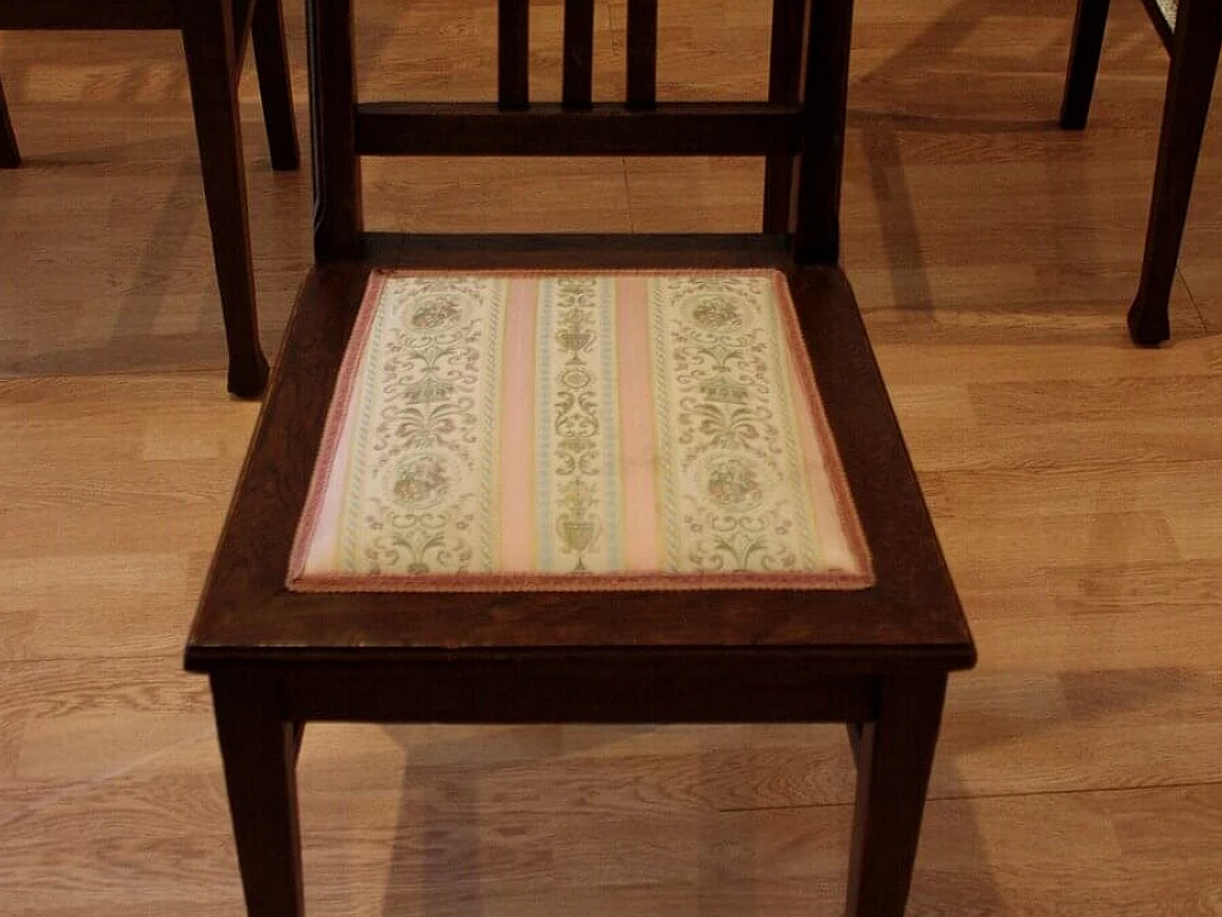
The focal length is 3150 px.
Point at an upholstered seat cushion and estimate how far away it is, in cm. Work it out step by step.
Location: (578, 438)
Edges: (323, 438), (830, 438)
Apparent span = 830 - 323 = 507 px
Actual span ≈ 31.8 cm
Depth = focal length × actual span / apparent span = 3150 × 31.8 / 507 = 197.6 cm
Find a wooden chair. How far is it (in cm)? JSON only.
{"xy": [578, 350], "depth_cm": 205.6}
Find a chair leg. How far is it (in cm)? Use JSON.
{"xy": [878, 877], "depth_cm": 197.6}
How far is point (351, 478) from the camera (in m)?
1.955
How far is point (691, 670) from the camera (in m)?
1.879
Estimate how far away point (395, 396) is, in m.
2.018
